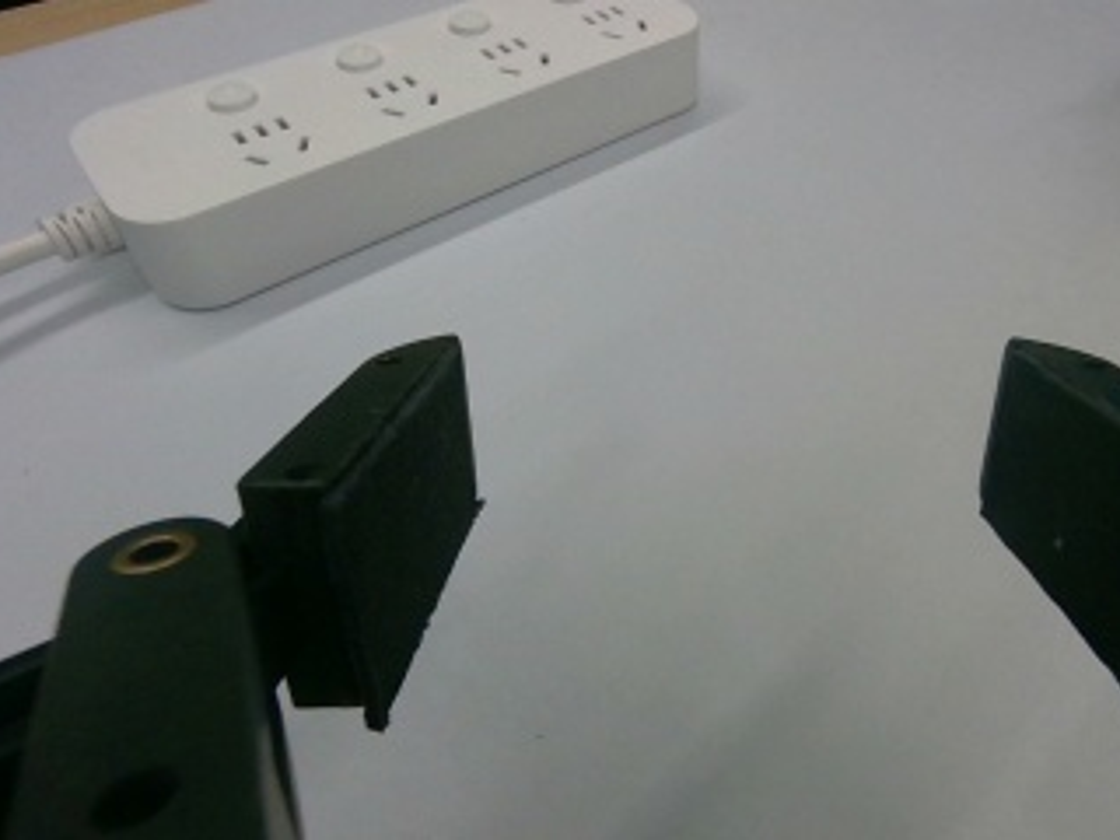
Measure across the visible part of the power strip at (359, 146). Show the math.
True size ≈ 19.1 cm
Edges: (116, 222), (694, 44)
Size in pixels = √((694 - 116)² + (222 - 44)²) = 605 px
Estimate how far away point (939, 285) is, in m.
0.236
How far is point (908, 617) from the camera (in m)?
0.166
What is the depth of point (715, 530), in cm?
17.9
